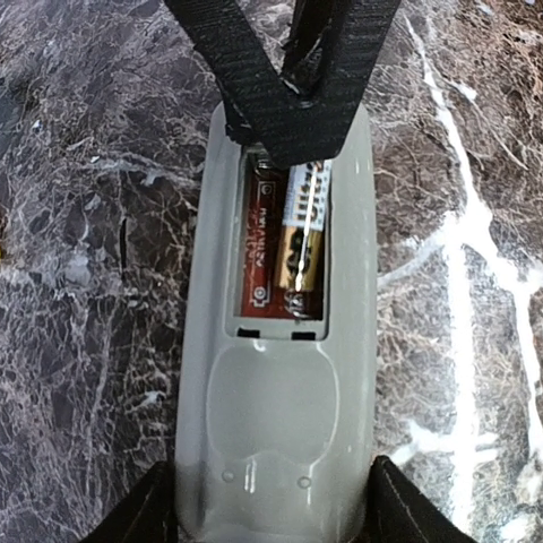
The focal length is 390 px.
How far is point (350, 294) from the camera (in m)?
0.093
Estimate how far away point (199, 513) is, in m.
0.080
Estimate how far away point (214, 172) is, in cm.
10.9
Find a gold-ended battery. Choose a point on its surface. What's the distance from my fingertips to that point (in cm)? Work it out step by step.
Where the fingertips would meet: at (272, 478), depth ≈ 9.2 cm
Gold-ended battery: at (309, 186), depth ≈ 9.2 cm
Forward = object depth - fingertip depth = 9.2 - 9.2 = 0.0 cm
Right of the fingertips ≈ 0.9 cm
Down from the fingertips ≈ -7.5 cm
Total distance = sqrt(forward^2 + right^2 + down^2) = sqrt(0.0^2 + 0.9^2 + (-7.5)^2) = 7.6 cm
